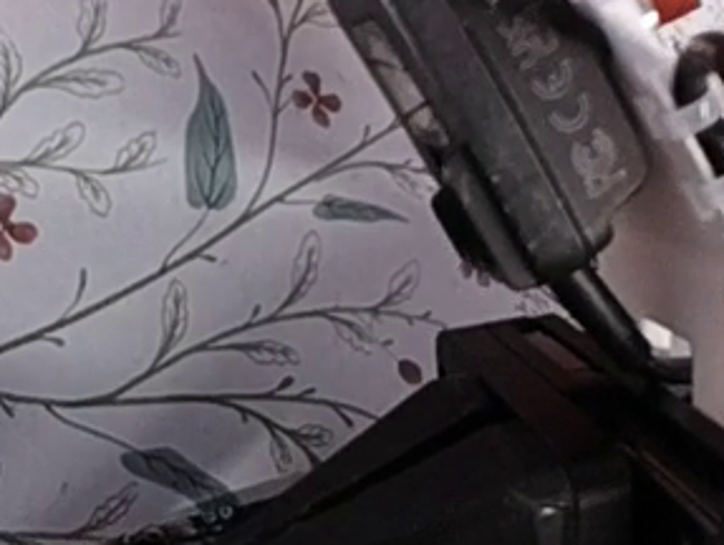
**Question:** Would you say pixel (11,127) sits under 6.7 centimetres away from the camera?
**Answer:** No.

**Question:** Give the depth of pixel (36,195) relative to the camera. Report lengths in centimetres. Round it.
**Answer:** It's roughly 15 centimetres from the lens.

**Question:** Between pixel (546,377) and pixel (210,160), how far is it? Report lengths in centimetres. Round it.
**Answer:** Straight line: 8 centimetres.

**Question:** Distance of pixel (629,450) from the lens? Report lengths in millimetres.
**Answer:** Close to 121 millimetres.

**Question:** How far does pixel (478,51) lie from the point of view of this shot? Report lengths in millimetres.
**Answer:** It's about 101 millimetres away.

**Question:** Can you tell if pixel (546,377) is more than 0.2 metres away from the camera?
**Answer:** No.

